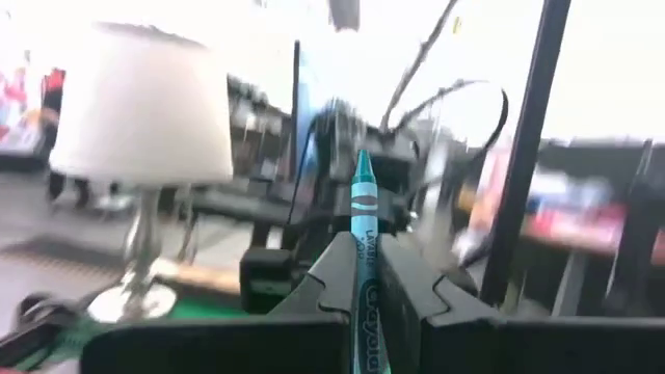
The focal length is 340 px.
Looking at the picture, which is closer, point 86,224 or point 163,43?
point 163,43

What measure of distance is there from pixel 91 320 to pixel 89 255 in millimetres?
2845

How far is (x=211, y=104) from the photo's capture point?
0.500 meters

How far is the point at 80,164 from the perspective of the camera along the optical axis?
1.420 feet

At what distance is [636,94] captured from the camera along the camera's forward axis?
7.620 ft

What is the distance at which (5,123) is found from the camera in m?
4.170

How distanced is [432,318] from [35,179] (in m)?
5.971

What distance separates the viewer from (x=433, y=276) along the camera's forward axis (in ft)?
0.244

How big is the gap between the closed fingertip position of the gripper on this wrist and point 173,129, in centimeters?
42.8

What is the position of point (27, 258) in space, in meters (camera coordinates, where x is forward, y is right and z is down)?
(2.527, -2.339, 0.517)

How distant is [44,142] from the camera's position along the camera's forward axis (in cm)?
440.8

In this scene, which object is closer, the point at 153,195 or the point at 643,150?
the point at 153,195

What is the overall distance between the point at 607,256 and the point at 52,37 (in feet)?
19.644

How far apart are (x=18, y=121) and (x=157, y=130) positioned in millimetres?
5409

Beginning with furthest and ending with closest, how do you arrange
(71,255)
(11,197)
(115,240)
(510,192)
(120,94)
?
(11,197) > (115,240) > (71,255) > (510,192) > (120,94)

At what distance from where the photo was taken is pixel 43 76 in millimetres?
4201

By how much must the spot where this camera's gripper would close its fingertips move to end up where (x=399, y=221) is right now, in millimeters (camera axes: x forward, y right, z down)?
(152, 39, 6)

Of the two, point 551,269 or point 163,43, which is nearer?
point 163,43

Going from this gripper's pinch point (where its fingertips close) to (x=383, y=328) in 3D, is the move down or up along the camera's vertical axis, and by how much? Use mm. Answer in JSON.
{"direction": "down", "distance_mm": 21}

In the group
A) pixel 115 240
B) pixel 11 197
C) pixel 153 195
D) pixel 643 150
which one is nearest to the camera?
pixel 153 195

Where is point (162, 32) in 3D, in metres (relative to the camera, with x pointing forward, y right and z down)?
(0.430, -0.223, -0.203)

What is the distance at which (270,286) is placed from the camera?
27.6cm

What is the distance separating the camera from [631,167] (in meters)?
2.248

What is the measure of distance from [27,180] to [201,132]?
5.546 m

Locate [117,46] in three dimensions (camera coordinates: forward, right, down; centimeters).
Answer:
(41.6, -27.2, -18.0)

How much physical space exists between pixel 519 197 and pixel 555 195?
198.5cm

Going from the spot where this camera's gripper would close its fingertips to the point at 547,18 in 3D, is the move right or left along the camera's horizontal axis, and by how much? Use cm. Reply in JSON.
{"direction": "right", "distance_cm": 36.2}
